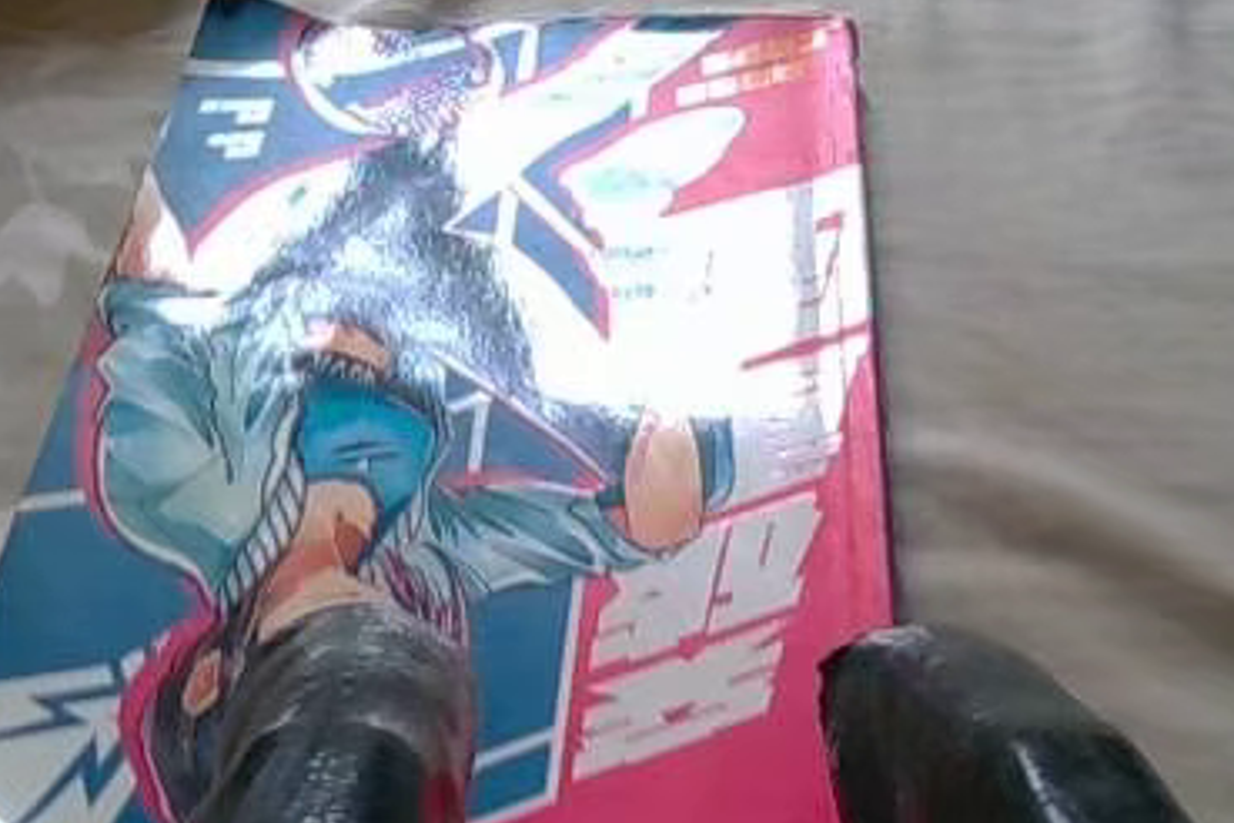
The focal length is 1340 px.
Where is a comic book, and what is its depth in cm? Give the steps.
Location: (479, 332)
Endpoints: (50, 438), (882, 463)
Size in pixels = sqrt((882 - 50)^2 + (463 - 438)^2) = 832 px
True size: about 15.2 cm
Depth = focal length * true size / size in pixels = 1340 * 15.2 / 832 = 24.5 cm
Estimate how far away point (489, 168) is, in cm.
28.6
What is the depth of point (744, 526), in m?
0.23
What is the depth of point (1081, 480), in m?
0.24
